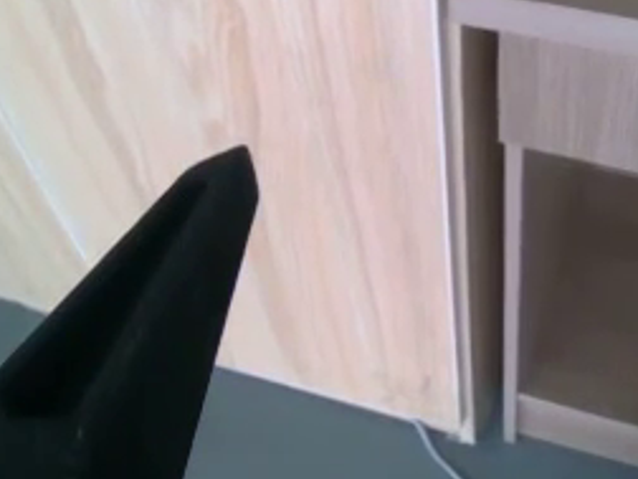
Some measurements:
Q1. The surface at (264, 31) from the surface at (543, 310), distance?
a: 271 mm
b: 544 mm
c: 1093 mm
A1. b: 544 mm

Q2. Between the surface at (327, 242) and the surface at (522, 432), what's closest to the camera?
a: the surface at (522, 432)
b: the surface at (327, 242)
A2. b: the surface at (327, 242)

Q3. Can you tell if the surface at (77, 143) is more than 2000 mm away from the camera?
a: No
b: Yes
A3. a: No

Q4. Guess how far the surface at (543, 310) is from the lens.
a: 252 mm
b: 399 mm
c: 632 mm
d: 1002 mm
A4. d: 1002 mm

Q5. How far into the scene is the surface at (322, 221), counting from the camera?
a: 1883 mm
b: 2905 mm
c: 791 mm
d: 1221 mm
A5. c: 791 mm

Q6. In this picture, how far from the camera is the surface at (264, 31)?
a: 632 mm
b: 87 mm
c: 326 mm
d: 168 mm
A6. a: 632 mm

Q7. What's the depth of the surface at (29, 234) in this frame?
a: 1067 mm
b: 254 mm
c: 521 mm
d: 124 mm
A7. a: 1067 mm

Q8. Give an estimate of the distance between the surface at (29, 234) and the surface at (522, 432).
a: 655 mm
b: 1106 mm
c: 387 mm
d: 229 mm
A8. a: 655 mm

